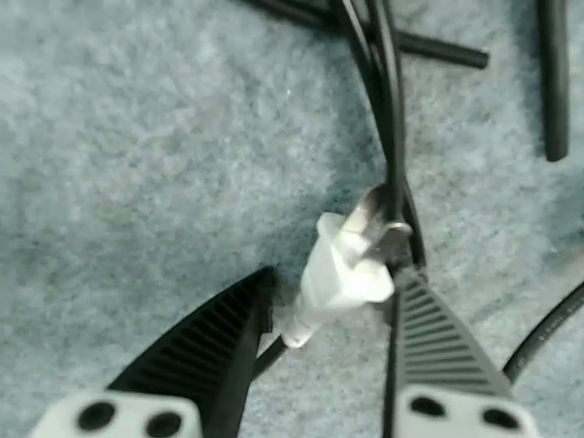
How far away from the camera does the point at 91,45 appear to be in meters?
0.067

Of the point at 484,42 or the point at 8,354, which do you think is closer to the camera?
the point at 484,42

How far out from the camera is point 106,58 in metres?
0.069

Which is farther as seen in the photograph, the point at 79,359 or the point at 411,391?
the point at 79,359

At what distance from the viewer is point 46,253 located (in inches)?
3.49

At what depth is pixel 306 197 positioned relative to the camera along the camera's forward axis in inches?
3.48

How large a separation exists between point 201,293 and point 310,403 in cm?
6.1

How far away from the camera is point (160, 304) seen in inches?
3.98

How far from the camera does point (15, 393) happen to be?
0.375ft

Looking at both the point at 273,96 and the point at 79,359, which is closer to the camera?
the point at 273,96

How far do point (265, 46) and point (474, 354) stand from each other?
0.243ft

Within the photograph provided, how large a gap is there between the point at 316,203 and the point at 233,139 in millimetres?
23

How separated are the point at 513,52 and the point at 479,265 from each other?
2.13 inches

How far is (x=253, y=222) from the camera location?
90mm

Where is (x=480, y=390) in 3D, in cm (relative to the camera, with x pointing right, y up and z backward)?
(3.6, -3.2, -7.8)

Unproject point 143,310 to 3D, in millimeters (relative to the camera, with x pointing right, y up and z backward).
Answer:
(-36, -22, -102)

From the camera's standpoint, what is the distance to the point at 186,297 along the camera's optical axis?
0.101m

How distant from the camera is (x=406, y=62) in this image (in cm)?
7.5

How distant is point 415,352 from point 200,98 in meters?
0.067

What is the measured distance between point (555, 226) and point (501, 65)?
0.155 feet

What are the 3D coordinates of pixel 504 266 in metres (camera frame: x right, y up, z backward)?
(0.056, -0.012, -0.108)
